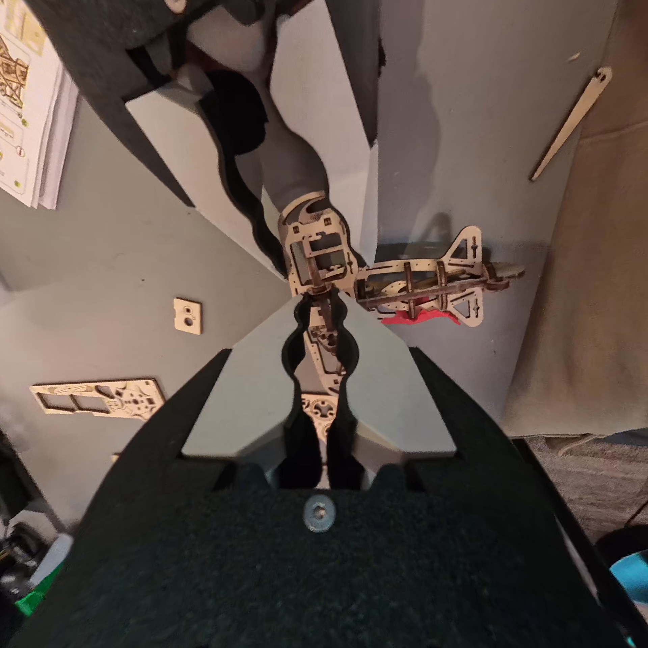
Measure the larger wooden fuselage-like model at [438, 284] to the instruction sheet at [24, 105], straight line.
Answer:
Straight line: 0.284 m.
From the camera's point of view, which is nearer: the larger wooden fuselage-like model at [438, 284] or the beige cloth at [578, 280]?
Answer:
The nearer one is the larger wooden fuselage-like model.
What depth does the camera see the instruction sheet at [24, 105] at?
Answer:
Approximately 0.175 m.
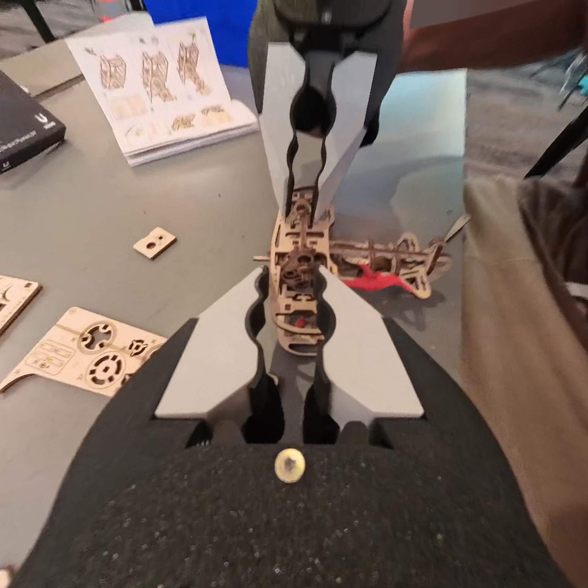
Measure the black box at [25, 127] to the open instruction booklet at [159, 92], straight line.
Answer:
Straight line: 0.154 m.
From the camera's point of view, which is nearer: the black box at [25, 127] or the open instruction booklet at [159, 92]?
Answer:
The nearer one is the black box.
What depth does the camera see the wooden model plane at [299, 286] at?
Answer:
Approximately 0.150 m.
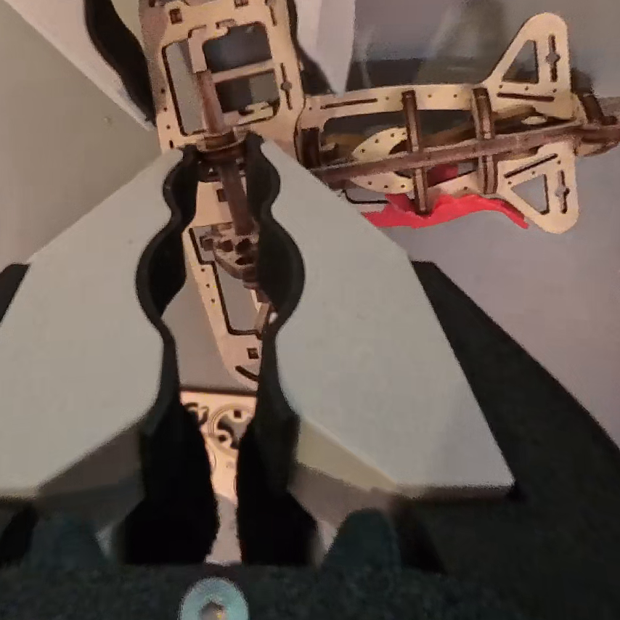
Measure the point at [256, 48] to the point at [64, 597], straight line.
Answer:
Straight line: 0.146 m.
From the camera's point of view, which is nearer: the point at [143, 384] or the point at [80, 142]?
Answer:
The nearer one is the point at [143, 384].
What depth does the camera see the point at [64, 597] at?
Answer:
Approximately 0.053 m.
